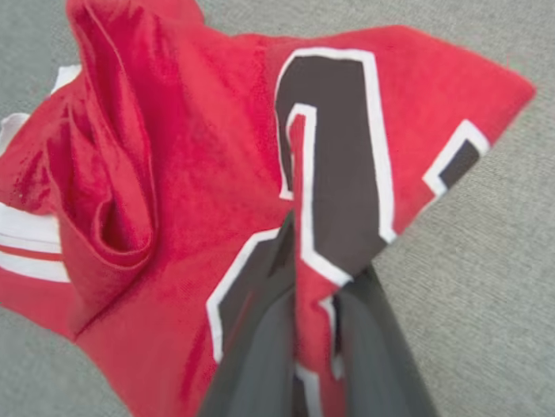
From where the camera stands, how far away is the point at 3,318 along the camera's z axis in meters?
0.21

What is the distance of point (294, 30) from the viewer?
21.5cm

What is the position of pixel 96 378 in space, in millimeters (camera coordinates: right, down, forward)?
(-85, 80, 193)

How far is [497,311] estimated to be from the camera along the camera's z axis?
16.4 cm

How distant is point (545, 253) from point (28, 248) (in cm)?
23.5

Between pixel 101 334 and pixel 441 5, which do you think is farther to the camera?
pixel 441 5

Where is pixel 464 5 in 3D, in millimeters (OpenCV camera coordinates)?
(106, -116, 206)

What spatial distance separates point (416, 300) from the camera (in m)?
0.17

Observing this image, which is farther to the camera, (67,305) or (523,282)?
(67,305)

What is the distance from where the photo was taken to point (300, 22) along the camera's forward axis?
0.707ft

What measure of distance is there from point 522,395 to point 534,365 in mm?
13

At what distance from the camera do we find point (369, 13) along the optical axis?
0.694ft

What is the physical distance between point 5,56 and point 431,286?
11.15 inches

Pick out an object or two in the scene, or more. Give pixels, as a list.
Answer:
- garment (154, 135)

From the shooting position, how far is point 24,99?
0.23 m

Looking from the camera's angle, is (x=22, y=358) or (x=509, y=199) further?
(x=22, y=358)

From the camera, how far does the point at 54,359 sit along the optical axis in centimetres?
19.9

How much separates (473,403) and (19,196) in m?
0.22
